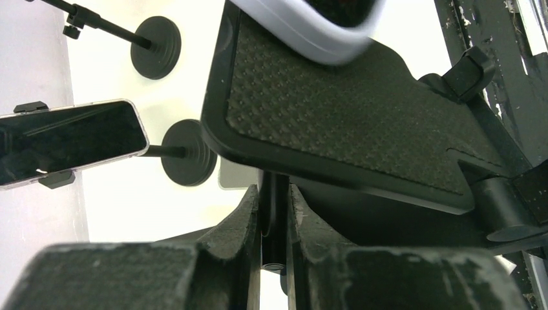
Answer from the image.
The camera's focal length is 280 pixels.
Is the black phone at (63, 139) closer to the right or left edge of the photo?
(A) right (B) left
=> (B)
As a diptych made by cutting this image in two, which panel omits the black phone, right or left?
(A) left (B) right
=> (B)
